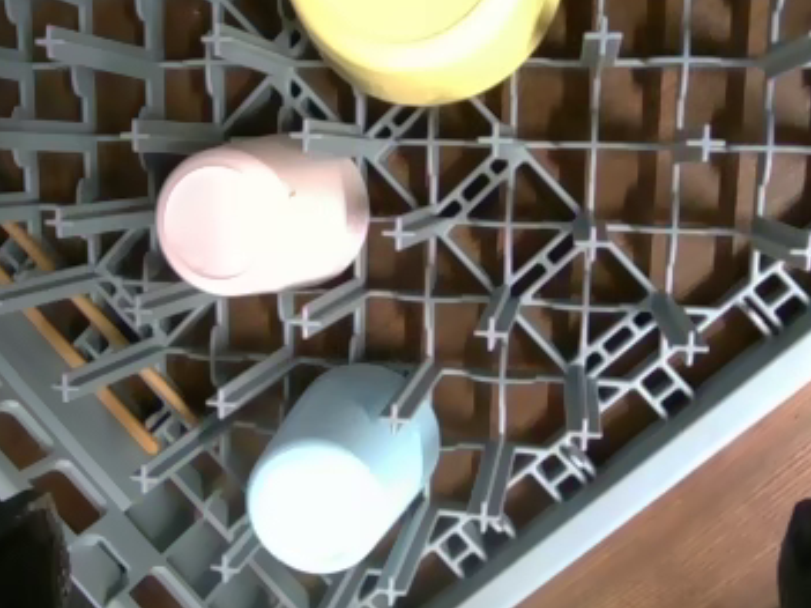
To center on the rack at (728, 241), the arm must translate right.
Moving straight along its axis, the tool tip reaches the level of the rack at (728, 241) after 254 millimetres.
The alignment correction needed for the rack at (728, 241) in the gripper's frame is 144 millimetres to the right and 68 millimetres down.
